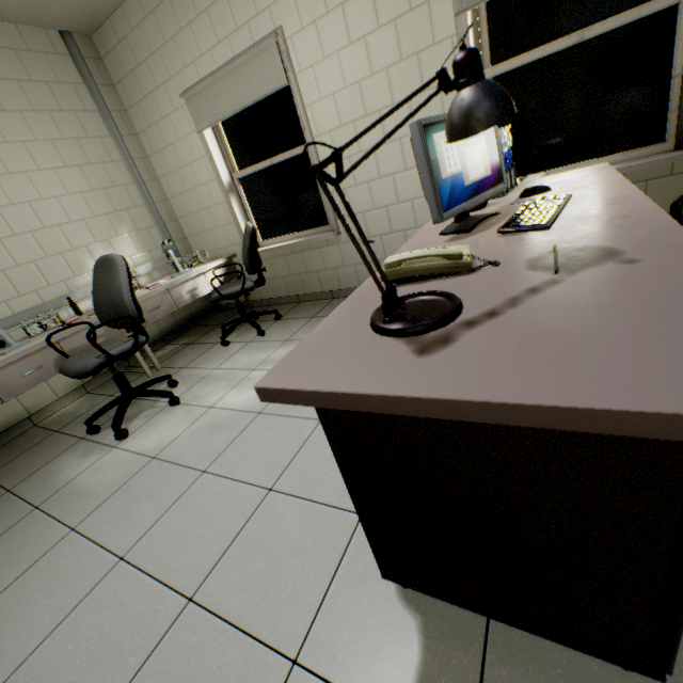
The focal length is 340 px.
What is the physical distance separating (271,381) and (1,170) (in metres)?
4.09

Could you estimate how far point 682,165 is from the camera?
223 cm

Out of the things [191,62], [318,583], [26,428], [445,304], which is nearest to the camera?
[445,304]

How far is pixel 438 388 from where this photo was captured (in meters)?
0.53

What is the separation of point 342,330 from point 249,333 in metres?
3.12

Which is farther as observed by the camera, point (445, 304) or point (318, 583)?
point (318, 583)

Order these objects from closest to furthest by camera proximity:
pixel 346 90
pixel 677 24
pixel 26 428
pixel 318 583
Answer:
pixel 318 583
pixel 677 24
pixel 346 90
pixel 26 428

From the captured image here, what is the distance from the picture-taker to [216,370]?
10.3 ft

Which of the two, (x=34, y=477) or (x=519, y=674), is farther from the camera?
(x=34, y=477)

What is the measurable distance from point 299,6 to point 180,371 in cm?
329

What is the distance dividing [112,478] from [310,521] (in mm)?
1450

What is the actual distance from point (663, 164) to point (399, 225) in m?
1.87

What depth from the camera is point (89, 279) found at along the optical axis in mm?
3637

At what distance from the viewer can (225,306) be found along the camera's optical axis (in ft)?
16.3

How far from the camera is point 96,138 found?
12.2ft

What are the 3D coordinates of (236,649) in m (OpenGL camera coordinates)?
(-0.34, -0.98, -1.09)

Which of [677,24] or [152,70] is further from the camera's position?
[152,70]

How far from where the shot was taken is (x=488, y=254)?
3.41 feet

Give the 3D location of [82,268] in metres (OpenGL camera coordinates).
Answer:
(-2.72, 0.77, -3.59)

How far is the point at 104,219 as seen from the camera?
3773 millimetres

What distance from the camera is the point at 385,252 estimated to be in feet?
11.3

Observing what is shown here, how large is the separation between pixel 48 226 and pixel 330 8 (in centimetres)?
323

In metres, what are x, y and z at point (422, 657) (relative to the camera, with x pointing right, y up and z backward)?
(0.22, -0.87, -0.94)
